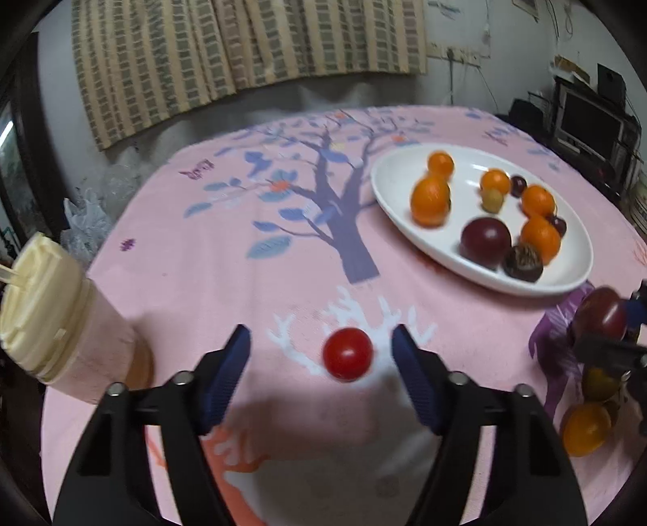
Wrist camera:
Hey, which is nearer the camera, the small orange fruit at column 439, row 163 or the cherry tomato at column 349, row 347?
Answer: cherry tomato
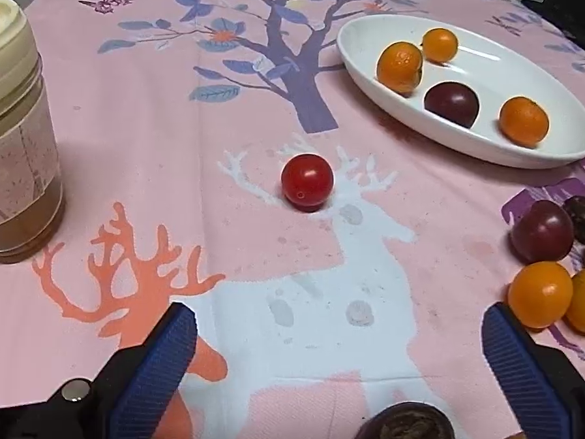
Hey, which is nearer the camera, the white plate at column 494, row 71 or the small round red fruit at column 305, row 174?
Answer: small round red fruit
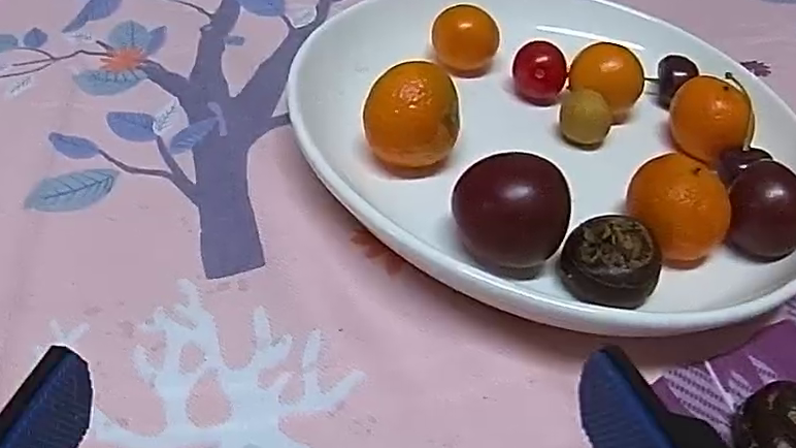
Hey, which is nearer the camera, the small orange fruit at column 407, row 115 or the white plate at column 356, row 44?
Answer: small orange fruit
